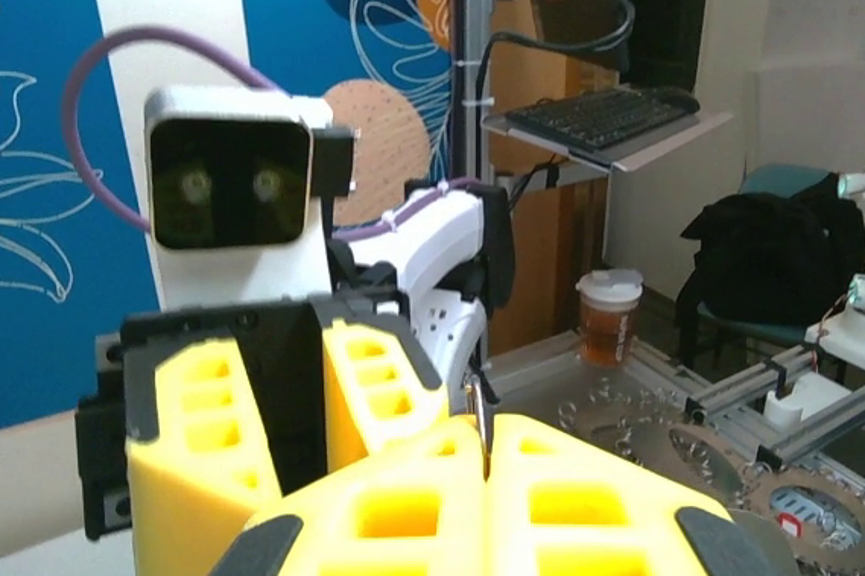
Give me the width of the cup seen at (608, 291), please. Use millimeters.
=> 80 mm
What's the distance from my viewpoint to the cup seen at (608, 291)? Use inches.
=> 34.1 in
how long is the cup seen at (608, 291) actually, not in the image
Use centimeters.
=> 14.6 cm
